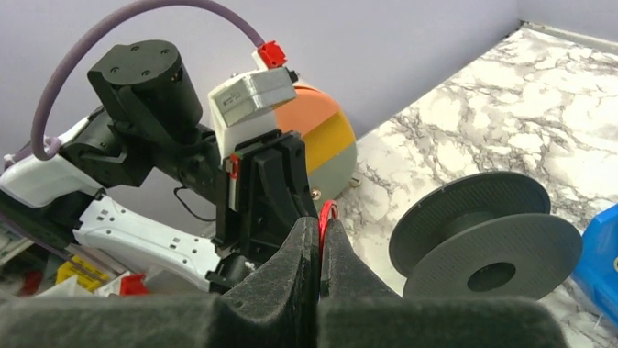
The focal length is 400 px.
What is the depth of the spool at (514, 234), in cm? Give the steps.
True size ≈ 19.3 cm
Edges: (393, 233), (580, 236)
Size in the image = sqrt((580 - 393)^2 + (236 - 233)^2) = 187 px
Depth = focal length * true size / size in the image = 400 * 19.3 / 187 = 41.3 cm
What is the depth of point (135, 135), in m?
0.336
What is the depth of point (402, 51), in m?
0.854
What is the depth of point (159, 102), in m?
0.294
